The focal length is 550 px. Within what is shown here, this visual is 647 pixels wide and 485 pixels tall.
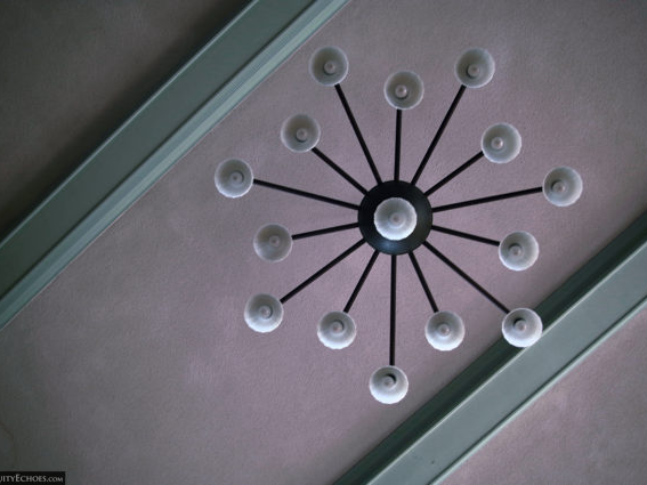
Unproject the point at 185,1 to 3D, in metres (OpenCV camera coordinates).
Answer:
(-0.70, -1.22, 2.80)

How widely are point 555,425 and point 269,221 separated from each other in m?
2.01

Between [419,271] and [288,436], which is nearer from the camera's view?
[419,271]

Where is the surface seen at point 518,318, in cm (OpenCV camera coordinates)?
(81, 32, 227)

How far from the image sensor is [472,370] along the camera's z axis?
3.17 m

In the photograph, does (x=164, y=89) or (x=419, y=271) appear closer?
(x=419, y=271)

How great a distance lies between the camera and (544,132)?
295cm

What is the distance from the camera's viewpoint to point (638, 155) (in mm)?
2939

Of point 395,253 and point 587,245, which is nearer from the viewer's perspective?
point 395,253

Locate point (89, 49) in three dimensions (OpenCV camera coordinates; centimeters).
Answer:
(-120, -99, 284)

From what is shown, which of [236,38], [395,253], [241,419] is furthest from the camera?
[241,419]

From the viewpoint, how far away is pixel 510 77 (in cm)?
289

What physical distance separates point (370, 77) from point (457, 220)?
923 mm

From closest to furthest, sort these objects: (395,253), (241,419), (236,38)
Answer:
1. (395,253)
2. (236,38)
3. (241,419)

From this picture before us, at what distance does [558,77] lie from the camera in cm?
289

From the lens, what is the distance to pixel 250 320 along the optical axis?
2.26m

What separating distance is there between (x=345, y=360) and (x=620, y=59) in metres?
2.20

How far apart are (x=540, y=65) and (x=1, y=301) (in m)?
3.15

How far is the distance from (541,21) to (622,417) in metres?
2.24

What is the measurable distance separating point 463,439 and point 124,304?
2.08 metres

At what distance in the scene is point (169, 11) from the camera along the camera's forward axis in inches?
111

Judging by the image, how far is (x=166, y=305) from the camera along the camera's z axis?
10.5 ft

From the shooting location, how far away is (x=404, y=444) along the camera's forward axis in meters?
3.18
